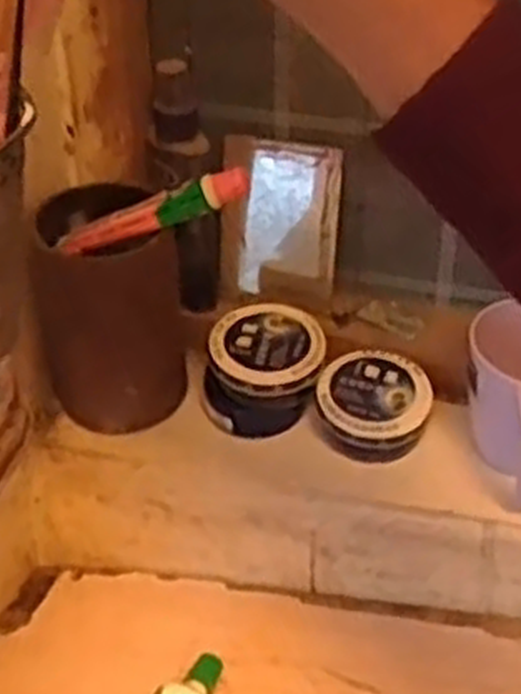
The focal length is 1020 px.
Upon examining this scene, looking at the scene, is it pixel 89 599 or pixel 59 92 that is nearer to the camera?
pixel 59 92

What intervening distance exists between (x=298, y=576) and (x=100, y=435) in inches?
6.20

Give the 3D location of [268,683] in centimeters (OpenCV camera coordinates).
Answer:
(0.7, 19.5, 63.9)

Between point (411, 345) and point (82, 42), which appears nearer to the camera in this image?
point (82, 42)

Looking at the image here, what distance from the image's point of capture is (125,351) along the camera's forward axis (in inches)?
24.97

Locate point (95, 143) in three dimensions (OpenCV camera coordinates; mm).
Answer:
(-105, -129, 650)

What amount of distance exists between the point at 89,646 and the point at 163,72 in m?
0.357

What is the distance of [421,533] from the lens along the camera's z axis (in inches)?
25.11

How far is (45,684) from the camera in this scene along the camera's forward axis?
0.656 m

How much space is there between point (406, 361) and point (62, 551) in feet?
0.871

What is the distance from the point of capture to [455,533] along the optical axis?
632mm

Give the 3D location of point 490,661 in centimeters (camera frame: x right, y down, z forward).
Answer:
(13.7, 18.4, 62.7)

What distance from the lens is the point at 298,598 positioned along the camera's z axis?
2.260 feet

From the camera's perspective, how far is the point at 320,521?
0.658 meters

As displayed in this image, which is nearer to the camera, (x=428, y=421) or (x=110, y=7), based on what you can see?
(x=110, y=7)

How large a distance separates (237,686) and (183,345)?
20.9cm

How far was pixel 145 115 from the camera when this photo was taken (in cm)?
64.4

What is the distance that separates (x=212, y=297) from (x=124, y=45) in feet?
0.613

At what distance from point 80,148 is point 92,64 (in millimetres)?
60

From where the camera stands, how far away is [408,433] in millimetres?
642

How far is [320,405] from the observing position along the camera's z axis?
0.651 meters
